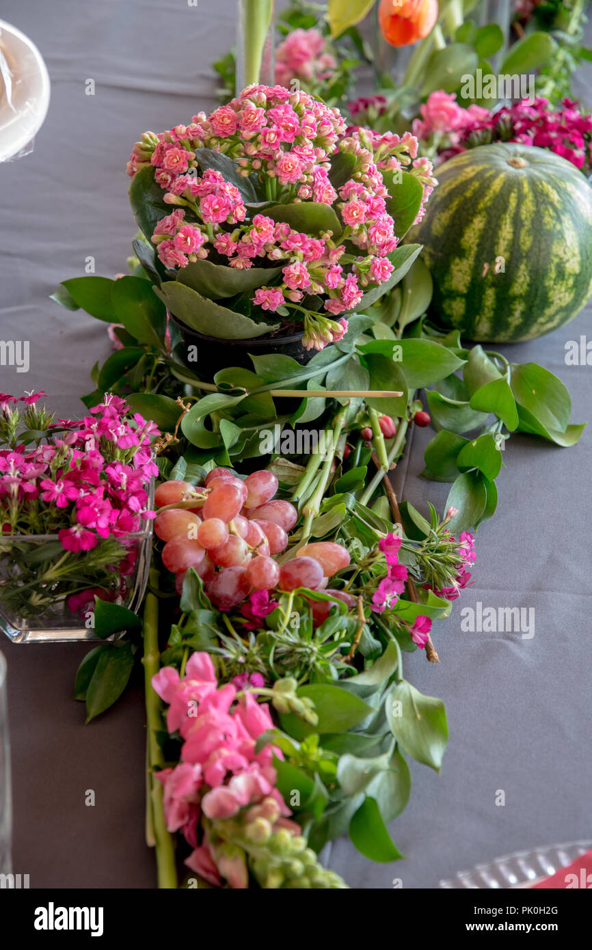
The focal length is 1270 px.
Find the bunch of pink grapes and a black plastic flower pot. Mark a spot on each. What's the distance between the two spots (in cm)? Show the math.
Bunch of pink grapes: at (238, 538), depth: about 87.7 cm
Black plastic flower pot: at (236, 350), depth: about 100.7 cm
Offset in the image plane: about 14.2 cm
Depth offset = 100.7 - 87.7 = 13.0 cm
Total distance = sqrt(offset in the image plane^2 + depth offset^2) = sqrt(14.2^2 + 13.0^2) = 19.3 cm
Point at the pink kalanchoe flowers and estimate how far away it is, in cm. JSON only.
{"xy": [291, 179], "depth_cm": 93.8}
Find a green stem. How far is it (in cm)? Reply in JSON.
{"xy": [153, 745], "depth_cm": 80.9}
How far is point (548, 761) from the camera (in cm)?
86.1
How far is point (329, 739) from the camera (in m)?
0.801
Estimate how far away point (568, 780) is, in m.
0.850
